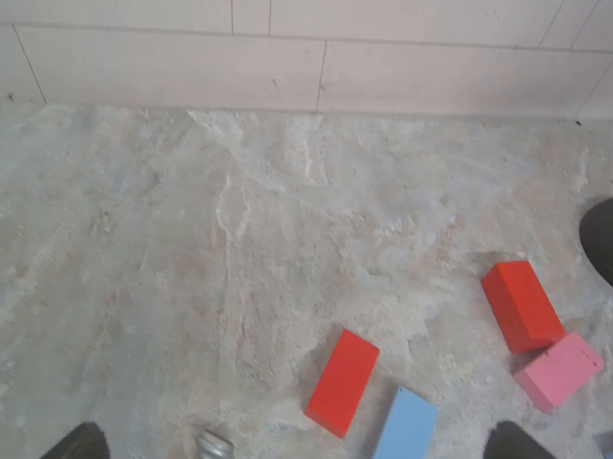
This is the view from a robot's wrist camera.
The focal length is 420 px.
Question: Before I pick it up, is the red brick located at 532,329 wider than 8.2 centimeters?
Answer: no

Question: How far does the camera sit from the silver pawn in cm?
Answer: 24.0 centimeters

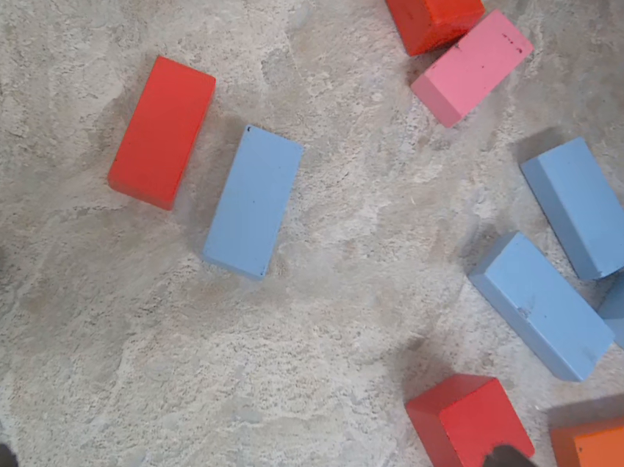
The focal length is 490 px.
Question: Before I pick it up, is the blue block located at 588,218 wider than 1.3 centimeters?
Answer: yes

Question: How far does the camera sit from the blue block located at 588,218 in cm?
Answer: 22.6 centimeters

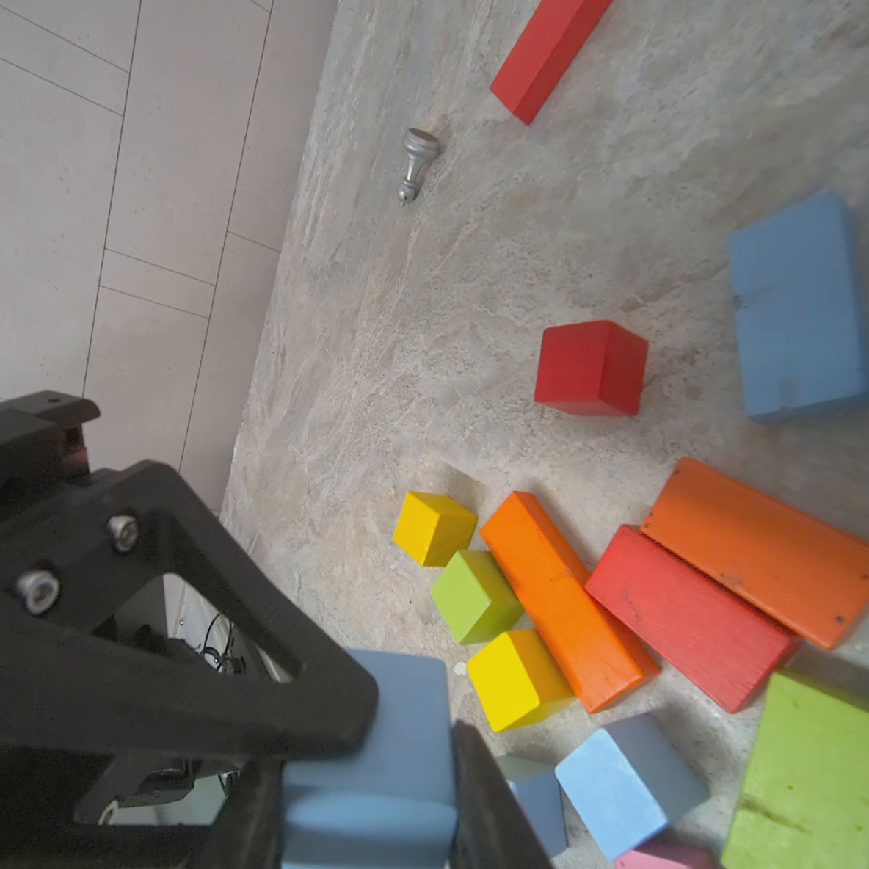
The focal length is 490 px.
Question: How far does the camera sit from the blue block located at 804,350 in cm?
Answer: 15.0 centimeters

